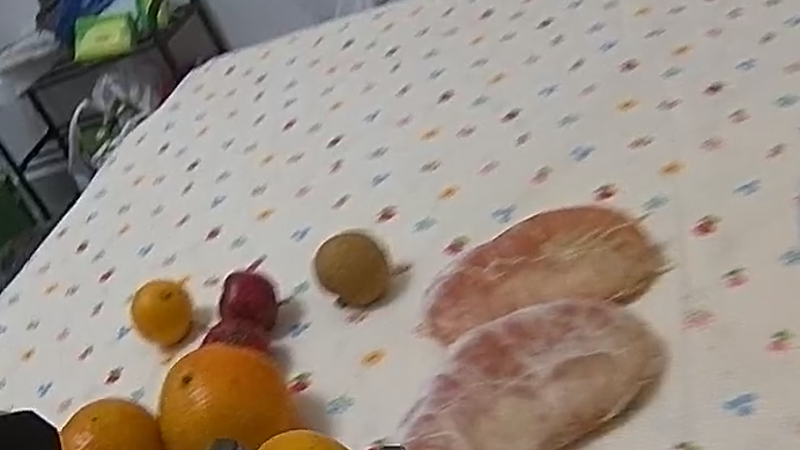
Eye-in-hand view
the brownish-yellow fruit at <349, 262> est. width ... 2.4 cm
sensor-to-brownish-yellow fruit at <349, 262> distance ... 29.5 cm
